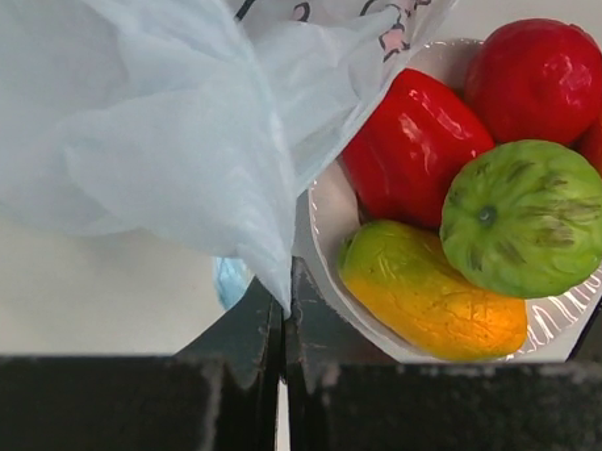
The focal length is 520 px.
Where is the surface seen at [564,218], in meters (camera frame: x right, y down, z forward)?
(0.106, -0.003, 0.209)

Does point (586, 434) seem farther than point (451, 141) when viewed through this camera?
No

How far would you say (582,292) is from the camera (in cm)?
34.0

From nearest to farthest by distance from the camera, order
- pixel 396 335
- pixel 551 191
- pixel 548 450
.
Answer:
pixel 548 450, pixel 551 191, pixel 396 335

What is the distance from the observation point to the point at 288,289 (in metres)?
0.115

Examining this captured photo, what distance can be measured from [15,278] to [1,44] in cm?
15.5

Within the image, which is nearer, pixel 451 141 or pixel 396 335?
pixel 451 141

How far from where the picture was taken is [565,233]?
8.23 inches

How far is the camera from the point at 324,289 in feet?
1.142

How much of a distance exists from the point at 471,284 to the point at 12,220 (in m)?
0.276

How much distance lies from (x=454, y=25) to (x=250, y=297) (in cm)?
33.4

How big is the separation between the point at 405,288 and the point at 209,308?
132mm

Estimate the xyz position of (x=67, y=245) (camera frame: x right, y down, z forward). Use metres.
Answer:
(-0.148, 0.012, 0.321)

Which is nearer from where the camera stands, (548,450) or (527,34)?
(548,450)

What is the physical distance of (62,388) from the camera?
3.4 cm

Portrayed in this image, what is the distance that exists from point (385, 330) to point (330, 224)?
7.2 cm

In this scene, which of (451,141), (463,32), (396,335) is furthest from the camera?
(463,32)

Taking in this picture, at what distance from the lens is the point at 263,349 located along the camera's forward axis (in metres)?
0.084

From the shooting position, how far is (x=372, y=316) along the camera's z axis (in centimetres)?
31.0

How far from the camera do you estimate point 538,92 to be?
0.904 ft

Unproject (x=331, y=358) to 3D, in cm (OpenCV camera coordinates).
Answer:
(0.5, 2.1, 8.0)

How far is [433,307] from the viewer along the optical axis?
0.872ft
